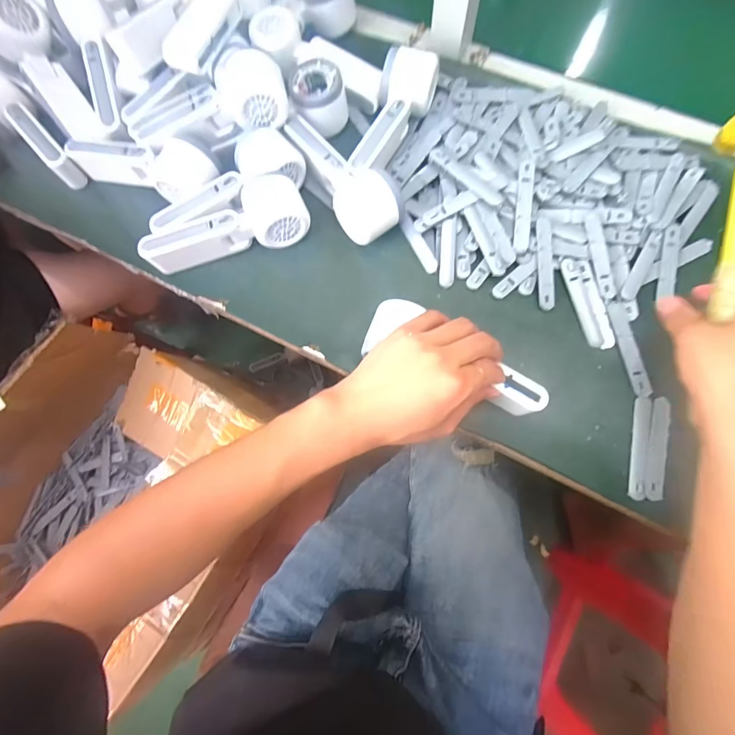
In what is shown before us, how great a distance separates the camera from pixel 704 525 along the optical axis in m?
0.277

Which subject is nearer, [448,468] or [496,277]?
[496,277]

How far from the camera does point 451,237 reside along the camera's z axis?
408 millimetres

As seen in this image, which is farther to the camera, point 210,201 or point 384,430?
point 210,201

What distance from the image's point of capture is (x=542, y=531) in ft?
3.779

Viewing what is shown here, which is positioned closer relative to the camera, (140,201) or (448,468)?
(448,468)

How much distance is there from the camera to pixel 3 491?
60.8 centimetres

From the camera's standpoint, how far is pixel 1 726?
0.195 meters

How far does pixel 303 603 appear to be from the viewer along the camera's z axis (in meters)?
0.427

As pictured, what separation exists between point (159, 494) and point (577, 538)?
1.040 metres

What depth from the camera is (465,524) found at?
44.4 centimetres

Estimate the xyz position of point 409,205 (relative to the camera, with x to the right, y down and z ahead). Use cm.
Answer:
(4.6, -17.8, 42.8)

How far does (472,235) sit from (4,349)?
75.5 centimetres

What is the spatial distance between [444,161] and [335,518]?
43.5 cm

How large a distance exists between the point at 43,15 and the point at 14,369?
0.402 m

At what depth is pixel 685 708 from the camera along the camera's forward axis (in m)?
0.258

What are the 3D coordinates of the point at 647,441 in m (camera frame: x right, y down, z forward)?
(0.262, 0.069, 0.365)

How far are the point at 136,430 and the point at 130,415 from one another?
0.027 meters

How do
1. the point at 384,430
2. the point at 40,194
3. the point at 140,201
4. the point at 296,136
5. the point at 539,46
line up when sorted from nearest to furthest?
the point at 384,430 → the point at 296,136 → the point at 40,194 → the point at 140,201 → the point at 539,46

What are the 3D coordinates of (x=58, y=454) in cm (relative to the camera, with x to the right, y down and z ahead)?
(-54.4, 15.3, 68.4)

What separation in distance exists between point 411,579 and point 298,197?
442 mm

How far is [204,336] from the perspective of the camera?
1.070m

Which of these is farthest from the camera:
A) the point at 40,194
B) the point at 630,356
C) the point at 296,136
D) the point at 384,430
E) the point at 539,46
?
the point at 539,46
